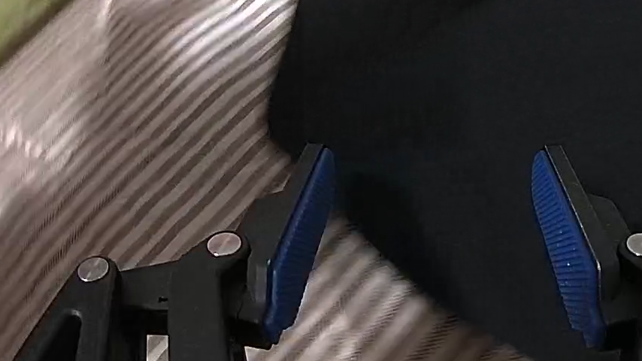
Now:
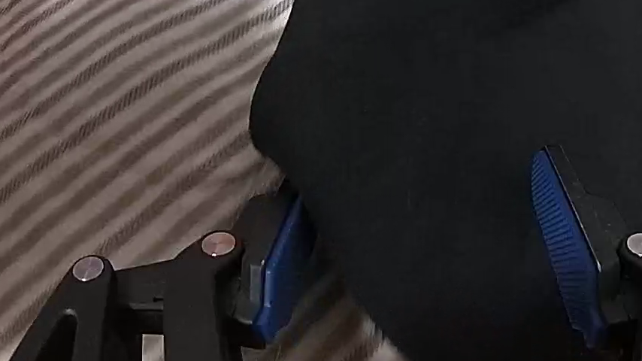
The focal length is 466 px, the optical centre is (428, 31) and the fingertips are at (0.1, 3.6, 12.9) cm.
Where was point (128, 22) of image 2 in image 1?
[200, 57]
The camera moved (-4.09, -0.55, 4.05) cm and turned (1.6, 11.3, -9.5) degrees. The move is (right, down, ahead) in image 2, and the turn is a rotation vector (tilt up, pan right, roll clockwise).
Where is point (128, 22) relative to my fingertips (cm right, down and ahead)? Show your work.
Same point in image 1: (200, 57)
Lens distortion: too large to triangulate
Depth ≈ 15.5 cm
Right of the camera ≈ -11.8 cm
Down from the camera ≈ -0.3 cm
Offset = (right, down, depth) − fingertips = (-11.8, -0.3, 15.5) − (0.1, 3.6, 12.9) = (-11.9, -3.9, 2.6) cm
Between the fingers? no
